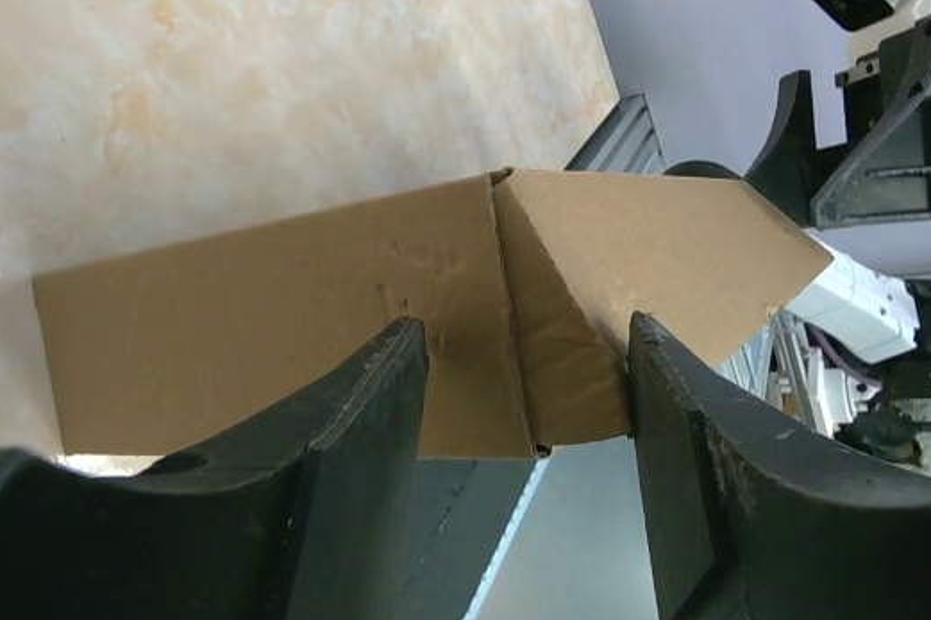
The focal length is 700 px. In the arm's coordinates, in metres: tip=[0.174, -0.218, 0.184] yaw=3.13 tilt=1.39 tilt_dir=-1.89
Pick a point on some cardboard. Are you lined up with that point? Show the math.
Cardboard: pixel (528, 268)
Going straight down, the gripper lands at: (522, 332)
Gap right in the picture ≈ -0.009 m
Gap up in the picture ≈ 0.011 m
Picture right, in the arm's axes = (cos(yaw), sin(yaw)) = (cos(3.13), sin(3.13)) = (-1.000, 0.012)
Picture up, in the arm's axes = (-sin(yaw), cos(yaw)) = (-0.012, -1.000)
Move = gap right · picture right + gap up · picture up = -0.009 · (-1.000, 0.012) + 0.011 · (-0.012, -1.000) = (0.009, -0.011) m
New position = tip + move = (0.174, -0.218) + (0.009, -0.011) = (0.183, -0.229) m
Length of the move = √(0.009² + (-0.011)²) = 0.014 m
Lined up (within 0.02 m)? 0.014 < 0.02, so yes
